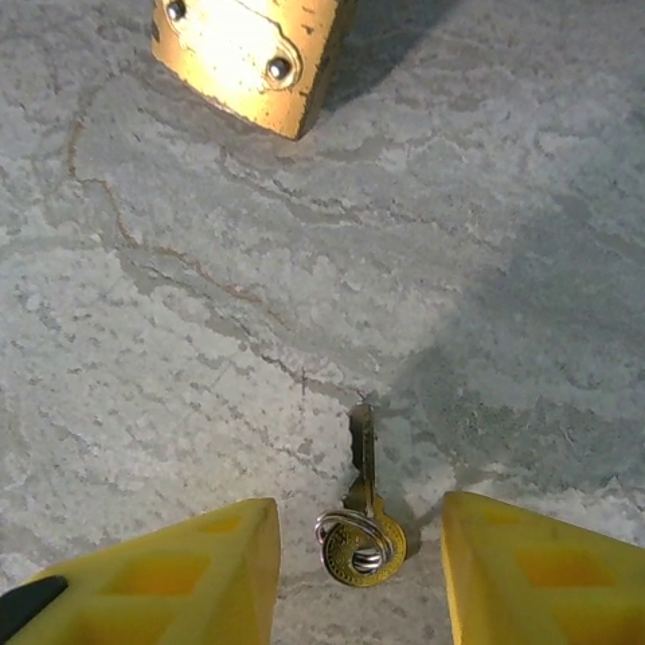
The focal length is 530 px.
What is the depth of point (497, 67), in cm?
9.5
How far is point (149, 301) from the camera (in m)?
0.10
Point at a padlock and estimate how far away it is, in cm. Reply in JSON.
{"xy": [261, 57], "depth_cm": 7.9}
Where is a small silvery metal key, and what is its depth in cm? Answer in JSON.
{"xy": [362, 540], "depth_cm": 9.7}
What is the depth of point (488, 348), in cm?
9.8
